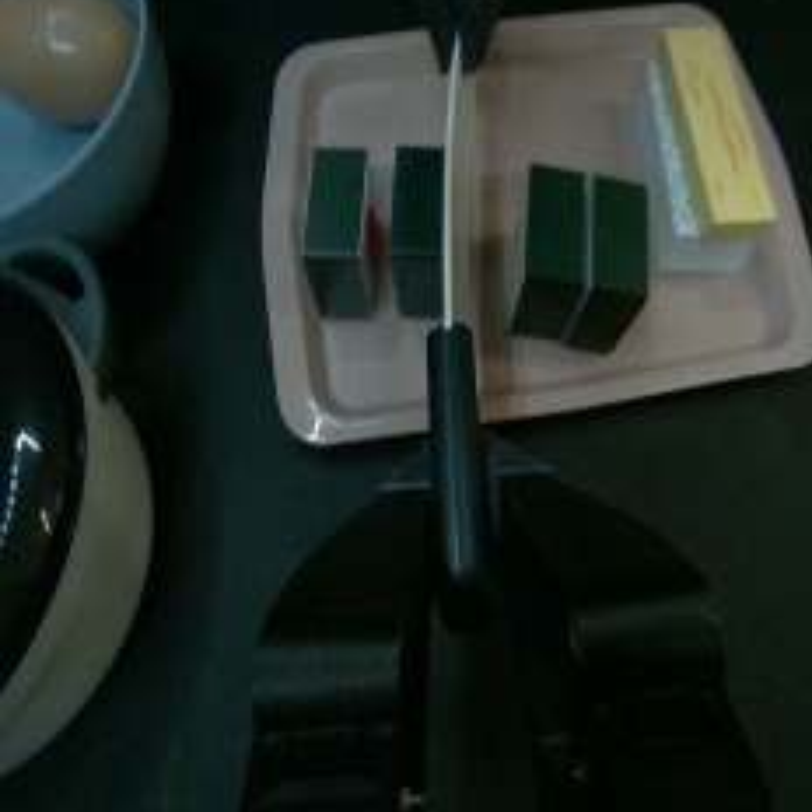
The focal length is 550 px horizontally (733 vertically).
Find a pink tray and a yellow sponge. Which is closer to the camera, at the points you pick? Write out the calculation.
Pink tray: at (551, 89), depth ≈ 26.3 cm
Yellow sponge: at (729, 187), depth ≈ 20.9 cm
Depths: 20.9 < 26.3
Closer: yellow sponge
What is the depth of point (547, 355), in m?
0.221
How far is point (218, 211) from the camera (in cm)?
24.1
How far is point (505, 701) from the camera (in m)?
0.185
